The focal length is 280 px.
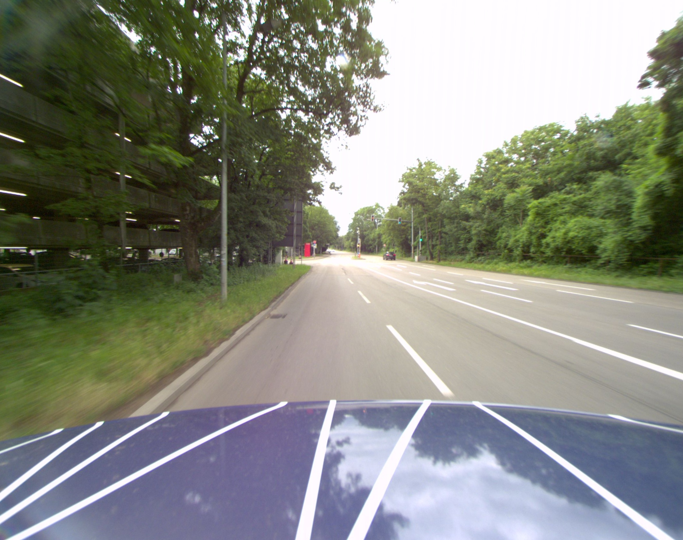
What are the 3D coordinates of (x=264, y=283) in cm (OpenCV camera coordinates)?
(-340, 59, 1220)

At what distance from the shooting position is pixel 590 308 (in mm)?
7872

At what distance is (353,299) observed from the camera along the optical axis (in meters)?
9.68

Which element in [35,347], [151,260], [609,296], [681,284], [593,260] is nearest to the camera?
[35,347]

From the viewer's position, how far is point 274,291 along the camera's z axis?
10774 mm

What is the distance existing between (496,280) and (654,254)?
7122 millimetres

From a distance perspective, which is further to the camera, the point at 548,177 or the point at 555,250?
the point at 548,177

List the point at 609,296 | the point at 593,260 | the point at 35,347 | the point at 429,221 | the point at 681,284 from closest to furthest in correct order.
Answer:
the point at 35,347 → the point at 609,296 → the point at 681,284 → the point at 593,260 → the point at 429,221

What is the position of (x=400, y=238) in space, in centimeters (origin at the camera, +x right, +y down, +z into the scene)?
(1162, -623, 5571)

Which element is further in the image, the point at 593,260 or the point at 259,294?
the point at 593,260

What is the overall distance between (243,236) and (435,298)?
9.46 metres

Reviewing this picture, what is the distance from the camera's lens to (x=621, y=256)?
47.2ft

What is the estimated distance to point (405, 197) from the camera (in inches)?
1563

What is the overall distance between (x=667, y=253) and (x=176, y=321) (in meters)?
20.1

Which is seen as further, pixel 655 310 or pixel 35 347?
pixel 655 310

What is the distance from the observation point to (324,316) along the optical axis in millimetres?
7707

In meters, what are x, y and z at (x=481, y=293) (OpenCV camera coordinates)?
(5.37, 0.86, 10.90)

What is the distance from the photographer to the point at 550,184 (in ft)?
92.4

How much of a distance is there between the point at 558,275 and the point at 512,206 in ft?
31.8

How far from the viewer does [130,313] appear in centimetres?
727

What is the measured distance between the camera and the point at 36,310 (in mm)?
8789

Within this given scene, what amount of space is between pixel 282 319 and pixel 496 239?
82.3ft

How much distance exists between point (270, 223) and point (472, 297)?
1105cm
